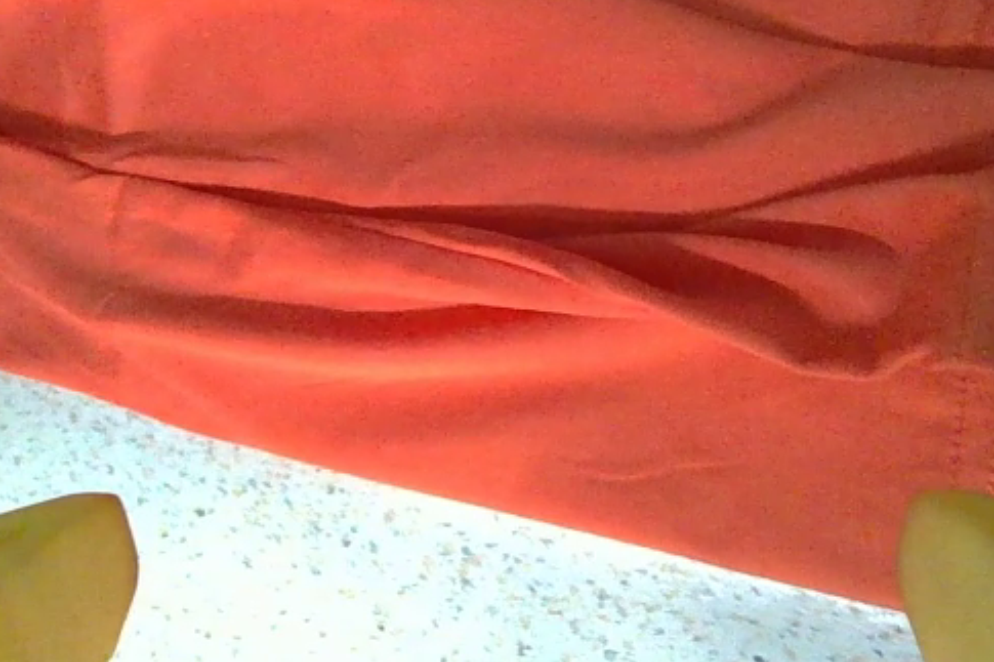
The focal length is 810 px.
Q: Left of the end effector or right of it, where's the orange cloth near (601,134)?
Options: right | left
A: right
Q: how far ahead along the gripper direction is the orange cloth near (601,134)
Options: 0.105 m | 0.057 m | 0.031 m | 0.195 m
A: 0.105 m
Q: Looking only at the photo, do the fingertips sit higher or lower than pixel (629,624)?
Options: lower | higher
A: higher
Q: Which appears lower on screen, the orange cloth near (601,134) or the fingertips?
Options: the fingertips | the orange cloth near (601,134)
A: the fingertips
